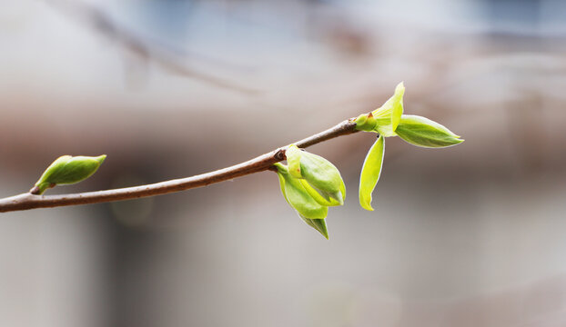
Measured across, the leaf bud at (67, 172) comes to 0.7 cm.
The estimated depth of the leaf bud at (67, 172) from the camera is 16.7 cm.
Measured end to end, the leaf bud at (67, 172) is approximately 2.2 cm.
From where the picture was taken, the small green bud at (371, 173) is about 15.7 cm away.
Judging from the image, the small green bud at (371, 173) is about 1.8 cm long.
